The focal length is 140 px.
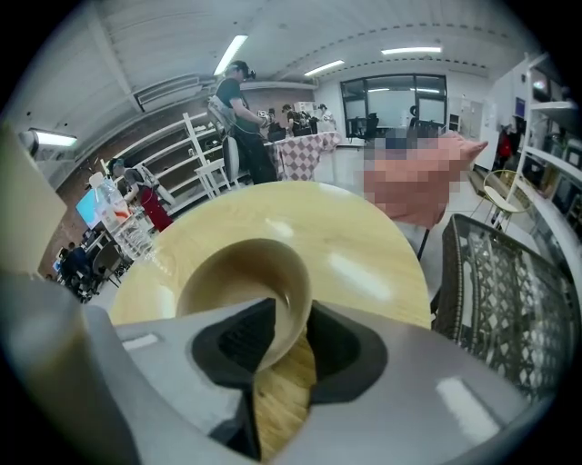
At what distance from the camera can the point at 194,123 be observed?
216.0 cm

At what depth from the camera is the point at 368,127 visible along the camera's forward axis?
11.224ft

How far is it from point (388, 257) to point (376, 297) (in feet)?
0.19

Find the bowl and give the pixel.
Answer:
(232, 278)

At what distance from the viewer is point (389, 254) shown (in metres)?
0.15

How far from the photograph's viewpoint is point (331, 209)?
9.63 inches

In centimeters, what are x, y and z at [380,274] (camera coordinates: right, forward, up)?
(9.7, 13.2, -4.8)

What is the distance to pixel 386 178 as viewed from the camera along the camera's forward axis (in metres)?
0.63

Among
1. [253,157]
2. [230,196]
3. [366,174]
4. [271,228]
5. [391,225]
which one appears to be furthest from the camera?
[253,157]

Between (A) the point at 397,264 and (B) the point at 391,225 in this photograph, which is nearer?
(A) the point at 397,264

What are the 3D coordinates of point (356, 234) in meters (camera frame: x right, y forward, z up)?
(0.091, 0.185, -0.005)

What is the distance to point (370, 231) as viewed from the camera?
0.603ft

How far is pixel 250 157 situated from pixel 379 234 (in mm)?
1319

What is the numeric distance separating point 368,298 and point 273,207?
24.0 centimetres

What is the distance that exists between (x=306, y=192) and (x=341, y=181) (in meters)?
2.13

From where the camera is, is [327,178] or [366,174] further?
[327,178]

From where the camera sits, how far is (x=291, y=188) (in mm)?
351

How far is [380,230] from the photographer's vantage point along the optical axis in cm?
18.1
